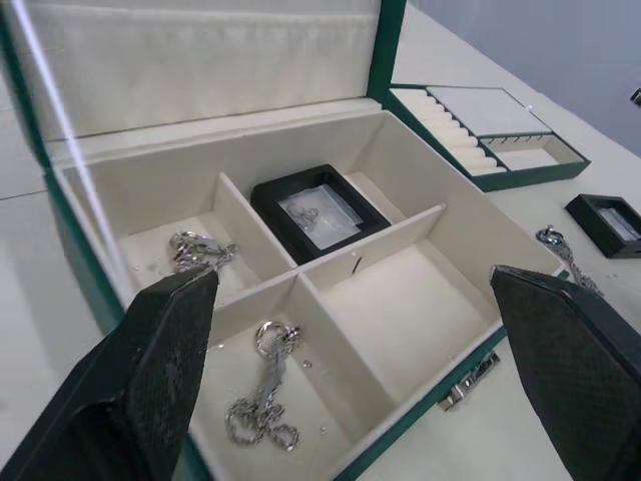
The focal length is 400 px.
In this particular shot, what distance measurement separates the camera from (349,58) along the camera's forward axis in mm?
274

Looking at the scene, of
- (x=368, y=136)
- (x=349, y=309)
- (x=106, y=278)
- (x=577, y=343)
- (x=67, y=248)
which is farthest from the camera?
(x=368, y=136)

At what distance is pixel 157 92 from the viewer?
20.3 cm

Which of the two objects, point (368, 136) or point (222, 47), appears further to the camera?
point (368, 136)

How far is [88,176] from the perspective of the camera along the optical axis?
0.175m

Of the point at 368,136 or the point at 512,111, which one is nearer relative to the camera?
the point at 368,136

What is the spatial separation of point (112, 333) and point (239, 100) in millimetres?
197

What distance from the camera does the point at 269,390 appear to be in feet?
0.606

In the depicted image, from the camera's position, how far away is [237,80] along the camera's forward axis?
23.0 cm

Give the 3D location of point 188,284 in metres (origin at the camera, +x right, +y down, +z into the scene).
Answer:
(-0.028, 0.009, 0.085)

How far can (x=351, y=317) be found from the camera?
0.227 m

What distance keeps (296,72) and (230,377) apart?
0.187 m

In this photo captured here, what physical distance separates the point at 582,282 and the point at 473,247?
0.423 ft

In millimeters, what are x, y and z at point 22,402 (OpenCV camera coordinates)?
(-119, 65, 156)

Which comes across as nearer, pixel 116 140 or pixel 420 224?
pixel 116 140

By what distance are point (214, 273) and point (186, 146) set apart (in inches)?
4.90

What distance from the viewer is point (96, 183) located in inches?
7.26

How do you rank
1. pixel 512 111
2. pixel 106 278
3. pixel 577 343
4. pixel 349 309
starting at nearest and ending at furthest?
pixel 577 343 → pixel 106 278 → pixel 349 309 → pixel 512 111

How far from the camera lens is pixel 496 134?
0.420 m

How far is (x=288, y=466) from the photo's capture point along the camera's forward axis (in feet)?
0.552

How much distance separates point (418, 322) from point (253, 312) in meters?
0.104

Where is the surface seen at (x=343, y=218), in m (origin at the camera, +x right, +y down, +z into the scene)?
(0.015, -0.014, 0.266)

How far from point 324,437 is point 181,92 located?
7.43 inches
